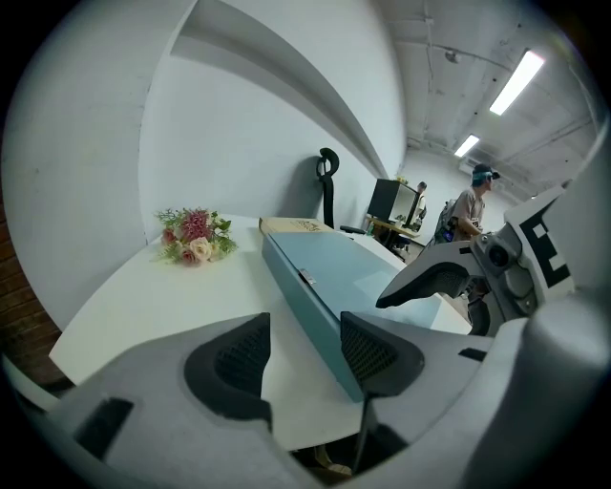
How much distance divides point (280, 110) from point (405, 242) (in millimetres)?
2980

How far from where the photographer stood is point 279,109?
1.829ft

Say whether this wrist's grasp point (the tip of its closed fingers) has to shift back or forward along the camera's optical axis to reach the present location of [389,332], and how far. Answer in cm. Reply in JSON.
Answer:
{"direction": "back", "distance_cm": 5.3}

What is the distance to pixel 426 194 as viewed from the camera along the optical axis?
367.1 centimetres

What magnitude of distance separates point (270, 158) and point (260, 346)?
0.79m

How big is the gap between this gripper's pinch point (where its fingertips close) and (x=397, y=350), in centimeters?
7.3

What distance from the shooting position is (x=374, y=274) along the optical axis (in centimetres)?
24.5

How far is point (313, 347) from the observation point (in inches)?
6.49

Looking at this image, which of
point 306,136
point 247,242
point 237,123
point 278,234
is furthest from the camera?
point 306,136

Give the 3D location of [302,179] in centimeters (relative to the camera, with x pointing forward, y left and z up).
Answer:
(92.9, 1.3, 43.0)

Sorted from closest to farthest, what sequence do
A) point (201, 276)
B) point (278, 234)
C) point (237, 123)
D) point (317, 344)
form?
point (317, 344), point (201, 276), point (278, 234), point (237, 123)

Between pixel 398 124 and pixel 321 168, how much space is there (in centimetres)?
260.8

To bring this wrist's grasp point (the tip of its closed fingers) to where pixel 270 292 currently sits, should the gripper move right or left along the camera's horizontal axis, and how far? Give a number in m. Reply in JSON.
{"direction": "left", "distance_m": 0.066}

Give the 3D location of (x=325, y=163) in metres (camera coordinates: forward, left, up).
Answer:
(0.902, -0.143, 0.535)

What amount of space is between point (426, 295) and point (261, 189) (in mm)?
771

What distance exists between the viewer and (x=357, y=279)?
8.67 inches

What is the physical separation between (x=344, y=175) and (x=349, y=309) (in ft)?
4.93

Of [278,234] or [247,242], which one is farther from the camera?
[247,242]

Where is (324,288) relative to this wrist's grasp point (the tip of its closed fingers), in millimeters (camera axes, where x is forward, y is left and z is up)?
(74, -19, -9)

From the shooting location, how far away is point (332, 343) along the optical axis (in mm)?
136

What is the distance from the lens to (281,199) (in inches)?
33.97

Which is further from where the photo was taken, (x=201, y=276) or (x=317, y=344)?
(x=201, y=276)

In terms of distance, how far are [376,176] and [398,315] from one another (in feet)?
9.82

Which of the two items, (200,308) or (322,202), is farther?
(322,202)

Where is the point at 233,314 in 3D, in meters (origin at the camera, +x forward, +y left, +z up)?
(0.179, 0.100, -0.103)

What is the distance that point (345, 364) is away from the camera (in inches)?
4.73

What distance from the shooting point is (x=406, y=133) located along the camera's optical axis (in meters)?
2.92
